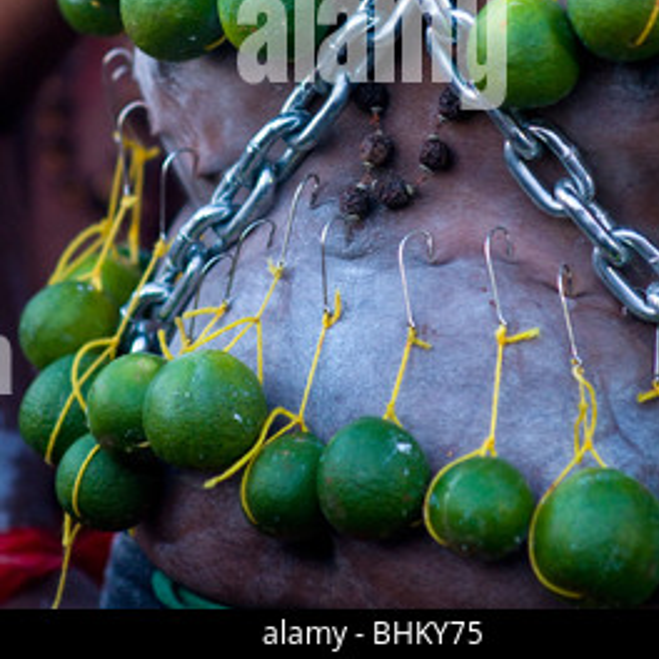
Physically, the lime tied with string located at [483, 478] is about 0.115 metres in length.
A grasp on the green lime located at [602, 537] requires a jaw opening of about 0.050 metres.
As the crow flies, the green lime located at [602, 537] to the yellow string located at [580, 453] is 0.045 metres.
